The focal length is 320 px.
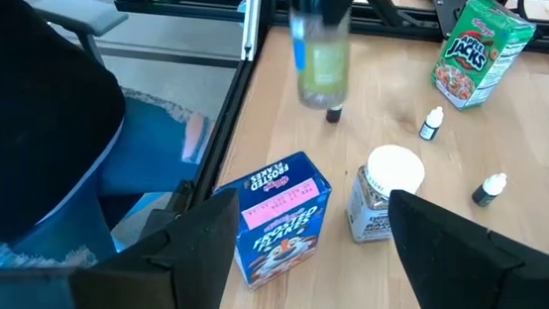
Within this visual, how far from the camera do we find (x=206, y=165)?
38.3 centimetres

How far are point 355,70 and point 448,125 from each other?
0.157 m

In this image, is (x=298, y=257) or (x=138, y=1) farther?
(x=138, y=1)

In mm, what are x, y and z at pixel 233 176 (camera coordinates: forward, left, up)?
(377, 47, -26)

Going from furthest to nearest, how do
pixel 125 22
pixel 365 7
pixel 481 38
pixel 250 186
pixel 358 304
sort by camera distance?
pixel 125 22 > pixel 365 7 > pixel 481 38 > pixel 358 304 > pixel 250 186

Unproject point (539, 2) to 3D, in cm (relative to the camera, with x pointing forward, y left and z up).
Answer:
(60.7, -52.5, 30.1)

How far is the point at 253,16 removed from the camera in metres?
0.501

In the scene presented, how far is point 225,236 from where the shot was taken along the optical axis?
0.090 metres

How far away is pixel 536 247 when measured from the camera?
0.317 meters

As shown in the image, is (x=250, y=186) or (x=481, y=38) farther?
(x=481, y=38)

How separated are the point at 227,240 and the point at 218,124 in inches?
13.36

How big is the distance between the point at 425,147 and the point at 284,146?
0.583ft

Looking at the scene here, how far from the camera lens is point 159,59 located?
182.5 cm

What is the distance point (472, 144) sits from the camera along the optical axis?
0.399m

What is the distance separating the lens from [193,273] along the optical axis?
0.225 feet

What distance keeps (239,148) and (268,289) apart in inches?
6.79

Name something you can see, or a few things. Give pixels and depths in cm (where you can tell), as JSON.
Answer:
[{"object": "green cereal box", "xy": [477, 46], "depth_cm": 38.5}, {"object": "blue cereal box", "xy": [283, 215], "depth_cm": 21.6}, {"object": "desk", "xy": [526, 170], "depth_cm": 37.4}, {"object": "white-capped jar", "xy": [384, 195]}]

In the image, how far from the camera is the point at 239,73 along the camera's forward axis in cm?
48.7
